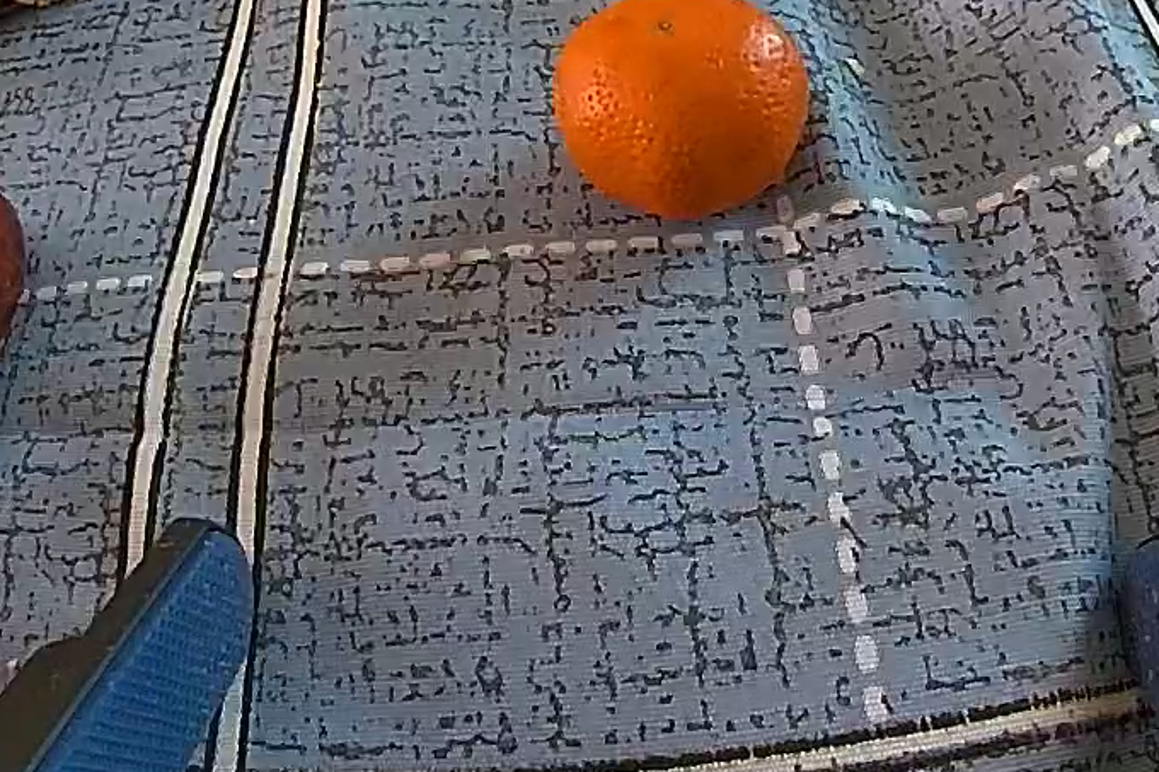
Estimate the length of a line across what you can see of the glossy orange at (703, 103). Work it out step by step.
Real span ≈ 3.2 cm
Endpoints: (553, 103), (812, 103)
Apparent span = 812 - 553 = 259 px
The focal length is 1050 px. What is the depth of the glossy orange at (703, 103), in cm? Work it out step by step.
Depth = focal length × real span / apparent span = 1050 × 3.2 / 259 = 13.0 cm
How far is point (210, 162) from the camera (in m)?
0.15
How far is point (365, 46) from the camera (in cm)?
16.0
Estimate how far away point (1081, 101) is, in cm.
13.9
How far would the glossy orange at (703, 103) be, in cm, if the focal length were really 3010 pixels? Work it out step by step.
Depth = focal length × real span / apparent span = 3010 × 3.2 / 259 = 37.2 cm
